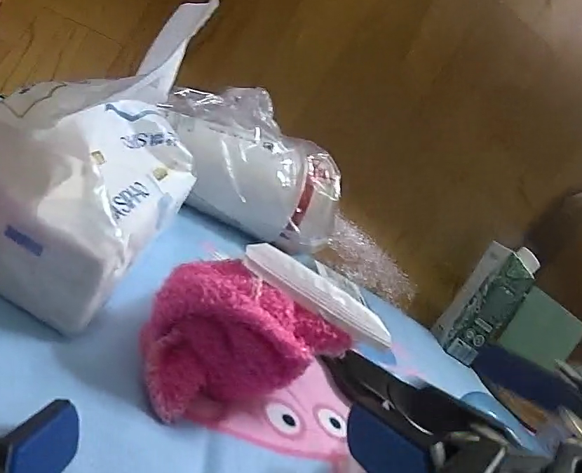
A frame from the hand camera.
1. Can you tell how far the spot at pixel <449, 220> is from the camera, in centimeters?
~54.1 cm
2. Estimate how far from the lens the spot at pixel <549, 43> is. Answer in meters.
~0.464 m
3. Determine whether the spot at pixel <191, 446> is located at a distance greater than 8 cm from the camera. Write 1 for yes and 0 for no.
1
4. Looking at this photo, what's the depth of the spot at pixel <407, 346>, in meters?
~0.426 m
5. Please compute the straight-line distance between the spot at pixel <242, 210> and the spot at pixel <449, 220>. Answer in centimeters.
~25.7 cm
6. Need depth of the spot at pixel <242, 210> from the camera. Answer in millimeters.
~386 mm
